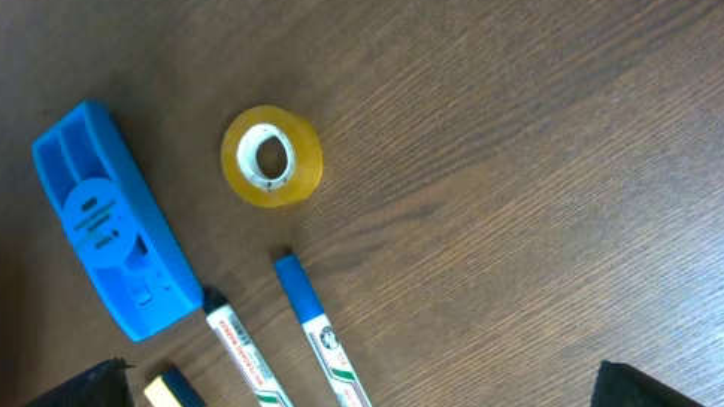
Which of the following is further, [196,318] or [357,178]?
[196,318]

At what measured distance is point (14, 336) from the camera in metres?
0.349

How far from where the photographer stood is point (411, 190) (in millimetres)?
267

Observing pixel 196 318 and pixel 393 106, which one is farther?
pixel 196 318

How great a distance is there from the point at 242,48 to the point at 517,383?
0.247 metres

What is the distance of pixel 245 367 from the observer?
283 mm

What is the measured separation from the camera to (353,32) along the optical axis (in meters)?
0.273

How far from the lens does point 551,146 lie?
24.7 centimetres

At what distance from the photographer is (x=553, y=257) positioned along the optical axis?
9.77 inches

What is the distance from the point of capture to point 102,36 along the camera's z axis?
0.320 meters

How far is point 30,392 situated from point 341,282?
254mm

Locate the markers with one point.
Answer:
(335, 367)

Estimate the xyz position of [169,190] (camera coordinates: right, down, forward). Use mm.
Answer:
(-122, -8, 309)

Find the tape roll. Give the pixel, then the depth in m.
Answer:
(272, 157), 0.286 m

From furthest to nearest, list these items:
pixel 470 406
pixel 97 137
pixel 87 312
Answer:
pixel 87 312 > pixel 97 137 > pixel 470 406

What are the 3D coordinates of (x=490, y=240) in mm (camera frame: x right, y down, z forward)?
(68, 20, 257)

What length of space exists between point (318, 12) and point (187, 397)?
9.66 inches

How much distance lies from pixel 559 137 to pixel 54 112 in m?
0.324

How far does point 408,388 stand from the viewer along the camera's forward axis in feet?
0.891

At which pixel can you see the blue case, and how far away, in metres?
(111, 222), 0.288 metres
